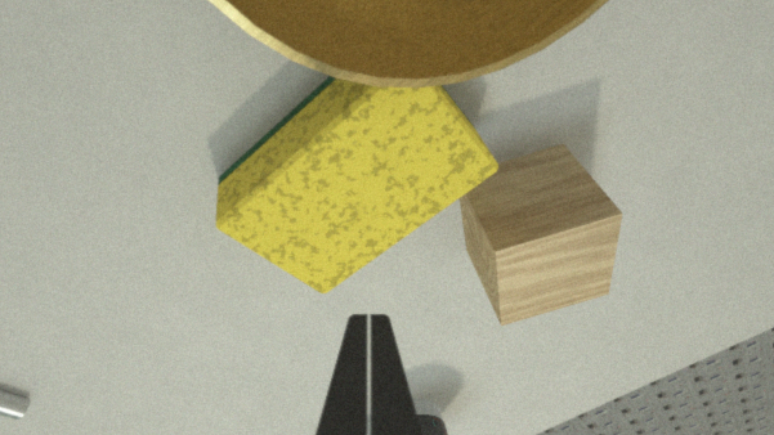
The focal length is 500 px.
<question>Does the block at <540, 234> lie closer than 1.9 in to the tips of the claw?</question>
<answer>no</answer>
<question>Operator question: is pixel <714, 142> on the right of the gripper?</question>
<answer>yes</answer>
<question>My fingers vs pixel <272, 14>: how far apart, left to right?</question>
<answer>left: 1.1 in</answer>
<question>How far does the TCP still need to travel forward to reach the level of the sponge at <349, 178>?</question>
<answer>3.4 in</answer>
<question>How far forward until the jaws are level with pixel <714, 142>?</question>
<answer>6.5 in</answer>
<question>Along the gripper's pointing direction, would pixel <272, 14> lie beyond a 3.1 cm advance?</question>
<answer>yes</answer>
